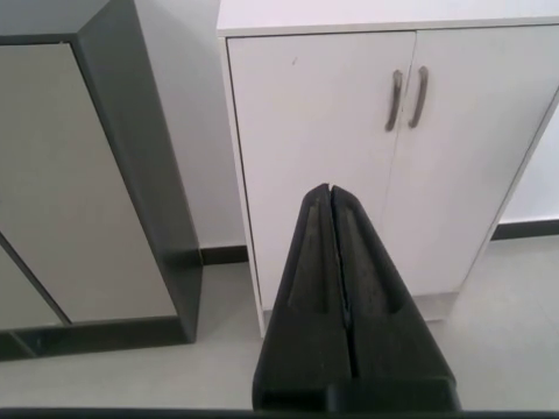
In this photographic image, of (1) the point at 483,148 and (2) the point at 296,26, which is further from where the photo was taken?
(1) the point at 483,148

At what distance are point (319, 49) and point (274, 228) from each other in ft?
1.069

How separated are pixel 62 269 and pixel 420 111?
699 mm

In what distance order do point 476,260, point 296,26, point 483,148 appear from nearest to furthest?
point 296,26 < point 483,148 < point 476,260

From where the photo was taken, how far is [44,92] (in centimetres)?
50.8

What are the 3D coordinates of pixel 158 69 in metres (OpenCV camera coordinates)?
(-0.237, -0.276, 0.765)

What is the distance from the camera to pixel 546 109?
0.566 m

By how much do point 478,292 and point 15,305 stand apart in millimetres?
1127

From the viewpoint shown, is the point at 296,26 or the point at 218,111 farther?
the point at 218,111

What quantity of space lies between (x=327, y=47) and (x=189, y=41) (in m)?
0.358

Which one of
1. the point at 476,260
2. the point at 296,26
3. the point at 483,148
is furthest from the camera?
the point at 476,260

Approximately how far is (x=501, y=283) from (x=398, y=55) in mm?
848

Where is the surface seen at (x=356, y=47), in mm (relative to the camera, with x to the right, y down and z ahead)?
(100, -208, 484)

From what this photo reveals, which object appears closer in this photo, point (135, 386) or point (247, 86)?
point (247, 86)

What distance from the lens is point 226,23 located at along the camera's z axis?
0.474m

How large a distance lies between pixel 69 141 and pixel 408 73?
1.593 ft

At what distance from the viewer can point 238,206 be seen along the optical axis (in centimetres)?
101.3

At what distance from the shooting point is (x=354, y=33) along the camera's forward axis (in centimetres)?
47.4

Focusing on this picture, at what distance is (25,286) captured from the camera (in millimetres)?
766

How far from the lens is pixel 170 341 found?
37.16 inches

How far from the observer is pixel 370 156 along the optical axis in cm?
59.9

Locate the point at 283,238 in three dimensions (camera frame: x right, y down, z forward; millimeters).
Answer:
(8, 54, 712)

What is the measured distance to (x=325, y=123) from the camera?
55.6 cm
